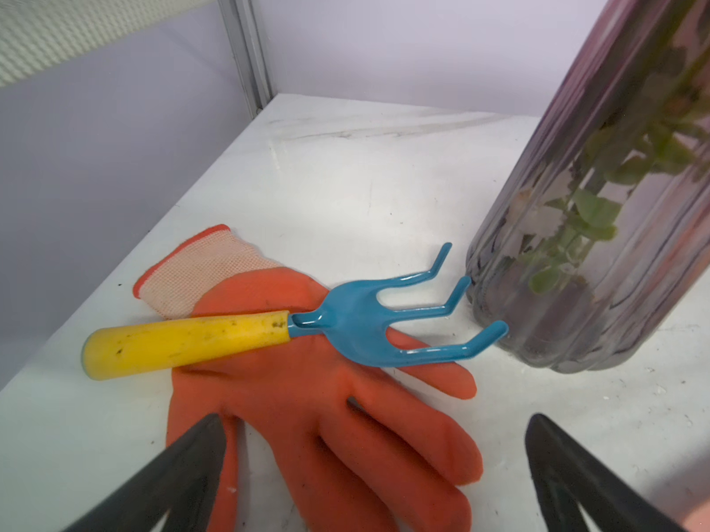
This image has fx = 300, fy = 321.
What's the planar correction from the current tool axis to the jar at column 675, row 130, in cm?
The gripper should go 8.7 cm right and 8.1 cm up.
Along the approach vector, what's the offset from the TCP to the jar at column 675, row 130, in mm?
The jar at column 675, row 130 is 33 mm ahead.
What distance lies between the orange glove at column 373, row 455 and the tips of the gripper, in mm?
Something like 44 mm.
